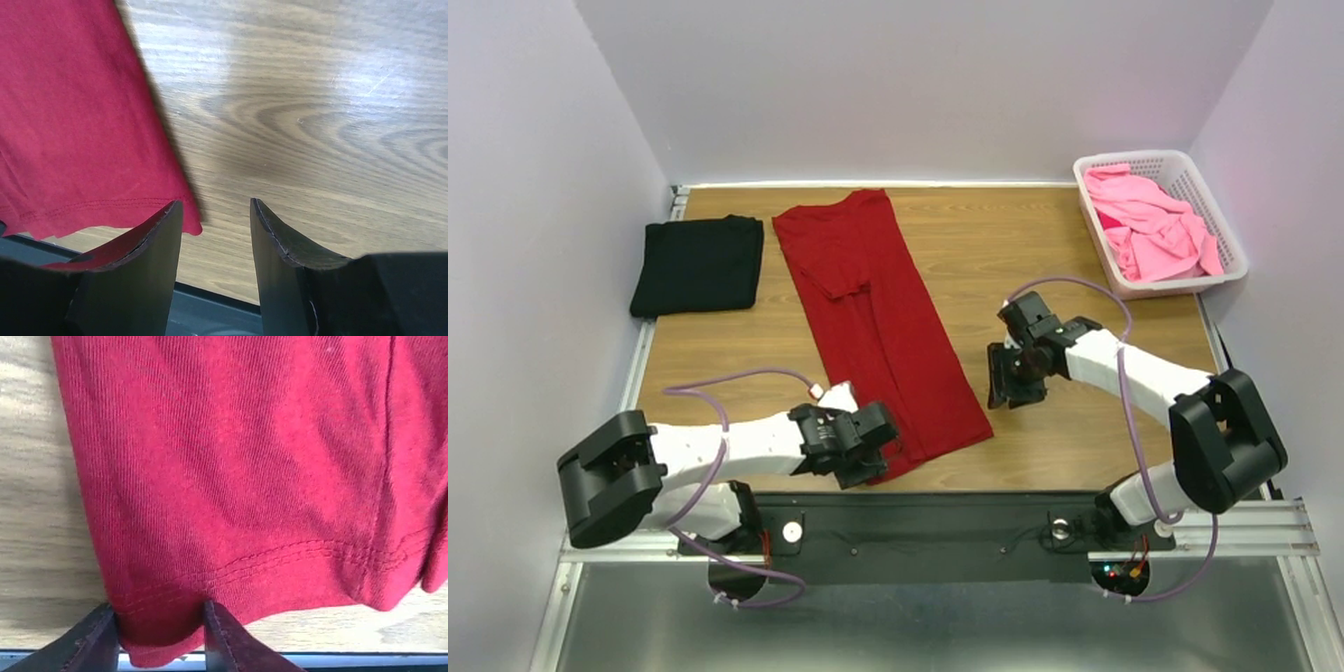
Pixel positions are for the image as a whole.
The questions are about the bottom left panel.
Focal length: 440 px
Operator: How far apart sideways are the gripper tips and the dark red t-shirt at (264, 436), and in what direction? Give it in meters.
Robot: right: 0.030
